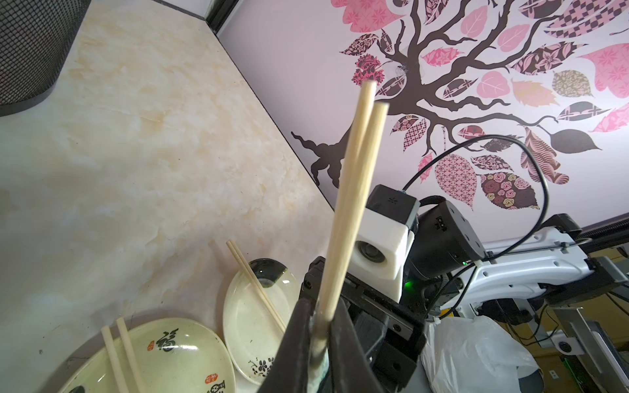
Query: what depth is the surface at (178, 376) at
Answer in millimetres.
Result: 222 mm.
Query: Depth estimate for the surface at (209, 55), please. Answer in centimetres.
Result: 54.4 cm.
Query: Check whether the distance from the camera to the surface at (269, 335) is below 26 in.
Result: Yes.
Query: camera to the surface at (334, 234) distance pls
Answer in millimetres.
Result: 69 mm.
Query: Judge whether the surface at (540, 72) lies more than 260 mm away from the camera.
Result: Yes.
